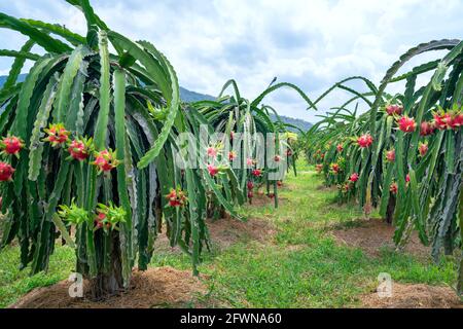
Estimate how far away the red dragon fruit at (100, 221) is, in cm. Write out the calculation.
Endpoints: (101, 212), (98, 228)
True size ≈ 8.5 cm
Apparent size = √((101 - 98)² + (228 - 212)²) = 16 px
Focal length ≈ 380 px
Distance from the camera = focal length · true size / apparent size = 380 · 8.5 / 16 = 201.9 cm
